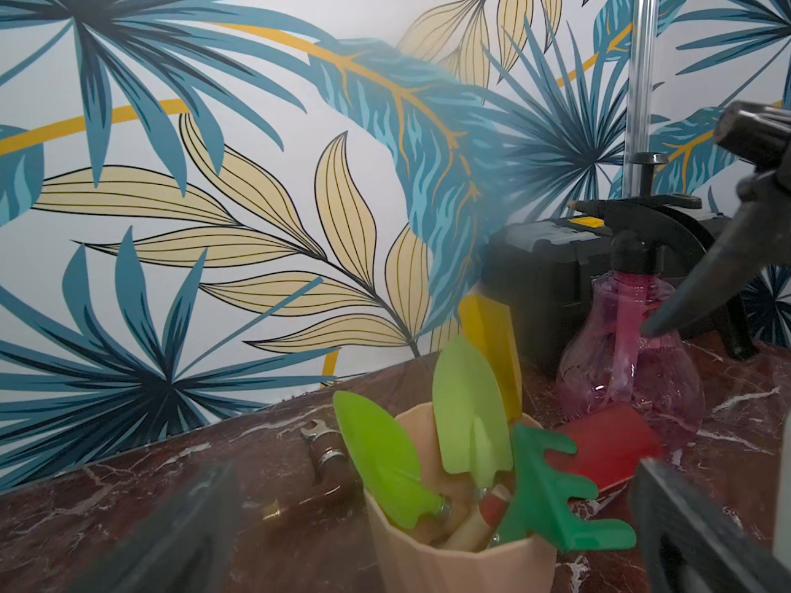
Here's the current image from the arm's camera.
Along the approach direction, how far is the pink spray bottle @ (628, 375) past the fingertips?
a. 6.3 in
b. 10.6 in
b
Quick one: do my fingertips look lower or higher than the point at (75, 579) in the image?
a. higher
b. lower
a
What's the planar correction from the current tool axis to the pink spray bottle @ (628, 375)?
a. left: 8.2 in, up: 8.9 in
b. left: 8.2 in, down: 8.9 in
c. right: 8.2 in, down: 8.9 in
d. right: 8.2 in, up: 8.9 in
c
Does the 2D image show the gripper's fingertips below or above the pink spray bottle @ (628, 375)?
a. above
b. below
b
